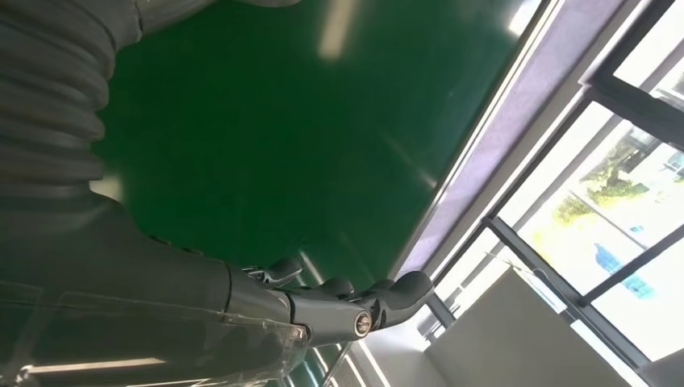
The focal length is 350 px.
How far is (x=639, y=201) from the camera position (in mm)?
2489

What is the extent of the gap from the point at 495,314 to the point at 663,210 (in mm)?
1543

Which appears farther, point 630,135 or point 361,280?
point 630,135

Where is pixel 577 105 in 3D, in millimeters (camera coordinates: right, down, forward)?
(1767, -690, 2569)

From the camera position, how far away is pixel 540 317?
9.569ft

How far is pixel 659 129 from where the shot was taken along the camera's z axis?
2237mm

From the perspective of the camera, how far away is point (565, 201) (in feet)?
9.494

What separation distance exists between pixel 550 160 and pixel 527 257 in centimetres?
88.3

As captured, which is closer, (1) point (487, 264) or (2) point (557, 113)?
(2) point (557, 113)

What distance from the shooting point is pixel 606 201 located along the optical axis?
2.648m

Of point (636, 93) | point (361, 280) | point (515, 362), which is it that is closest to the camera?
point (361, 280)

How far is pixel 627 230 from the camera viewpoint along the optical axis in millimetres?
2568

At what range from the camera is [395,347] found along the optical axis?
407.9 cm

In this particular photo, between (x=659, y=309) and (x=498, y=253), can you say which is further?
(x=498, y=253)

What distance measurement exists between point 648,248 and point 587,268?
455mm

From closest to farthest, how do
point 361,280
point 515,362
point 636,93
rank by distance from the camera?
point 361,280 < point 636,93 < point 515,362

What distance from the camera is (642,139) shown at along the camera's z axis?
7.862ft

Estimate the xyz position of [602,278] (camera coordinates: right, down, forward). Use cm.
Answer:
(209.6, 64.9, 274.5)

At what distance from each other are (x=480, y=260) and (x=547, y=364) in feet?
3.611

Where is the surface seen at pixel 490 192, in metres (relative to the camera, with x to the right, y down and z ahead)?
(1.340, -0.047, 3.107)

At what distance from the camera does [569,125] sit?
105.24 inches

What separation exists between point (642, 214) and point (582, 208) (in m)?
0.382

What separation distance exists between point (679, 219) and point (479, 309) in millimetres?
1687
